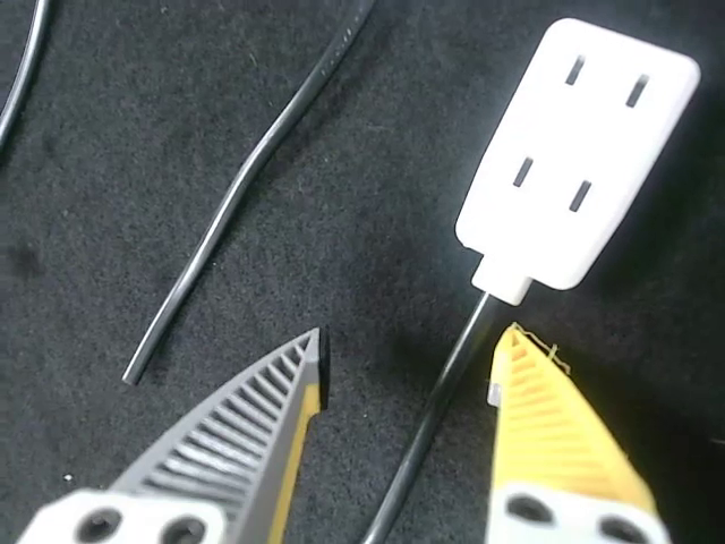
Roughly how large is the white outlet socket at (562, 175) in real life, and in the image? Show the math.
Actual size ≈ 4.8 cm
Edge pixels: (520, 260), (631, 37)
Apparent size = sqrt((631 - 520)^2 + (260 - 37)^2) = 249 px
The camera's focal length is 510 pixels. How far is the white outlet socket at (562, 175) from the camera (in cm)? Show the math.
Depth = focal length * actual size / apparent size = 510 * 4.8 / 249 = 9.8 cm
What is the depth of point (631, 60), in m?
0.100
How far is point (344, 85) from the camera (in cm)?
13.8
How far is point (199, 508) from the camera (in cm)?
7.1
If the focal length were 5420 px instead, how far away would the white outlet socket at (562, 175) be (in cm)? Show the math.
Depth = focal length * actual size / apparent size = 5420 * 4.8 / 249 = 104.5 cm
